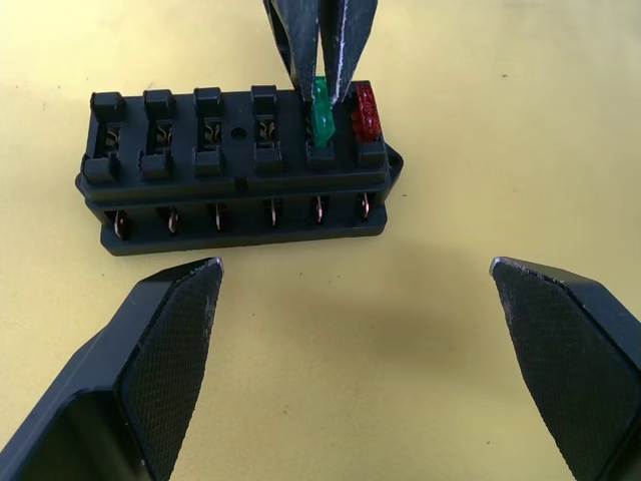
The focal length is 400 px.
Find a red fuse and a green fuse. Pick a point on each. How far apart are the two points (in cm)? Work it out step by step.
Red fuse: pixel (366, 112), depth ≈ 12.2 cm
Green fuse: pixel (321, 122), depth ≈ 11.5 cm
Offset in the image plane ≈ 1.5 cm
Depth offset = 12.2 - 11.5 = 0.7 cm
Distance = √(offset in the image plane² + depth offset²) = √(1.5² + 0.7²) = 1.7 cm
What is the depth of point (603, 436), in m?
0.064
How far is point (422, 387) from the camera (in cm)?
11.7
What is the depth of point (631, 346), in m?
0.061
